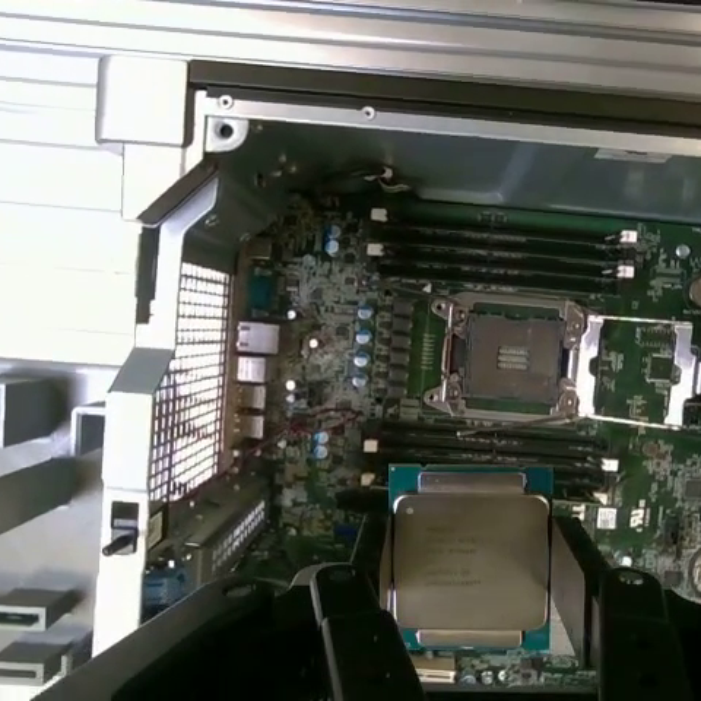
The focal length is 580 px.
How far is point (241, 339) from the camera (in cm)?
32.4
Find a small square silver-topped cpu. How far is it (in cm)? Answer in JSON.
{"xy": [470, 551], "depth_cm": 15.9}
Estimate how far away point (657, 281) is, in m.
0.352
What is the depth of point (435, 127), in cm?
20.2
